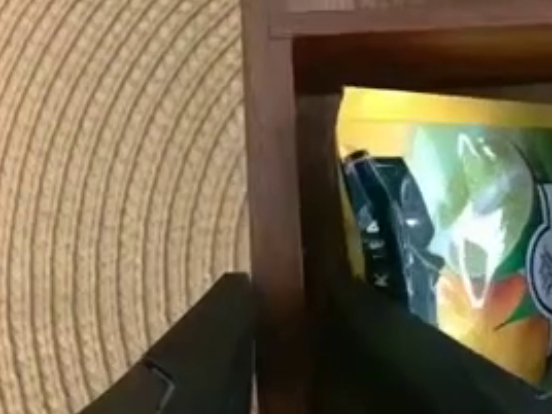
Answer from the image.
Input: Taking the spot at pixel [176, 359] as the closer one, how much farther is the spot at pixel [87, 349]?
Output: Approx. 3.1 inches.
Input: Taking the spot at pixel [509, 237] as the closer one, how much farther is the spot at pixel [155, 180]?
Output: Approx. 1.8 inches.
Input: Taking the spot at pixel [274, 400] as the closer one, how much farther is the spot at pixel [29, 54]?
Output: Approx. 2.6 inches.
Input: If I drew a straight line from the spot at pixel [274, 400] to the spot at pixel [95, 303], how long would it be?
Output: Approx. 2.9 inches.
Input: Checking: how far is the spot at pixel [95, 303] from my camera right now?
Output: Approx. 6.0 inches.
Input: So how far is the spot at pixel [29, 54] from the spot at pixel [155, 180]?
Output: Approx. 1.7 inches.
